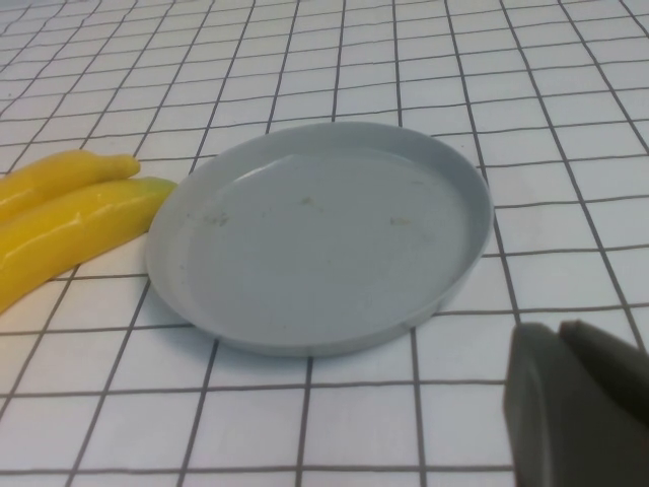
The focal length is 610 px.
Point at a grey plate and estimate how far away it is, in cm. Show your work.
Pixel: (325, 232)
Opposite edges: (146, 257), (492, 222)
Span in pixels = √((492 − 146)² + (257 − 222)²) = 348 px
True span ≈ 18.3 cm
Distance = focal length × true span ÷ span in pixels = 610 × 18.3 ÷ 348 = 32.1 cm
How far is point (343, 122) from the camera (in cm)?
39.7
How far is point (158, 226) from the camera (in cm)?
34.7
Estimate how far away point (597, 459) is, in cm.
7.3
